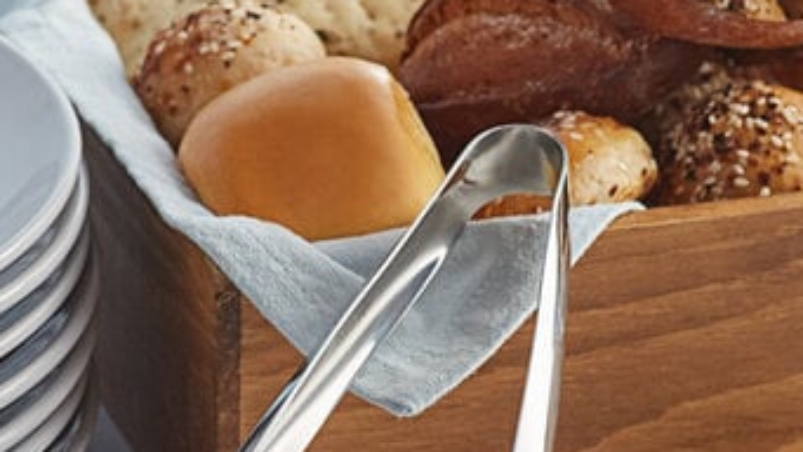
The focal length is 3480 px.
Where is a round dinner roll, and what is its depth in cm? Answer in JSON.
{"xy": [314, 149], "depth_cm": 100.5}
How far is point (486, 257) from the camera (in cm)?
98.8
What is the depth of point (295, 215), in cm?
100.4
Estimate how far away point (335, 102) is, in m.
1.009
